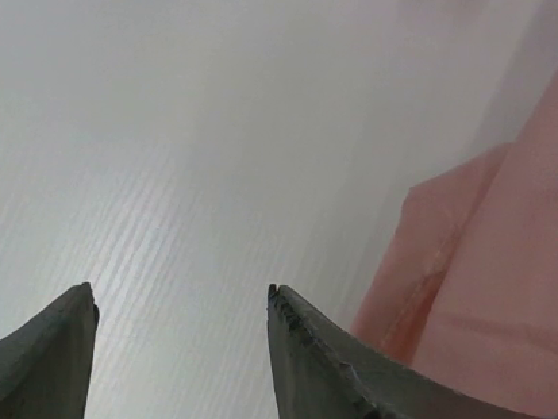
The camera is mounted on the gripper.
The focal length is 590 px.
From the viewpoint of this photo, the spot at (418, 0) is 257 mm away.
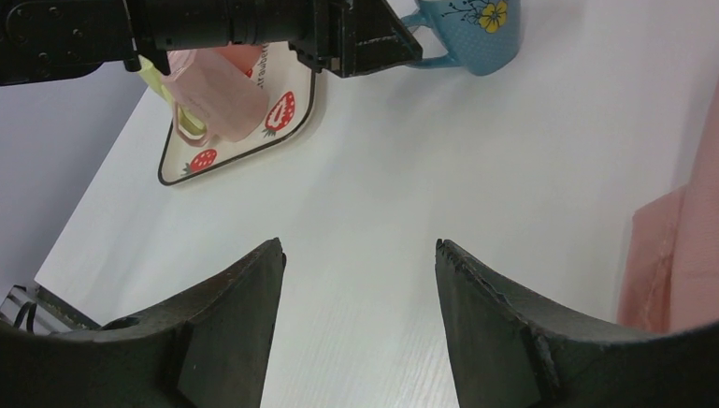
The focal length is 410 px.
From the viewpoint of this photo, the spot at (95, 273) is 567 mm away.
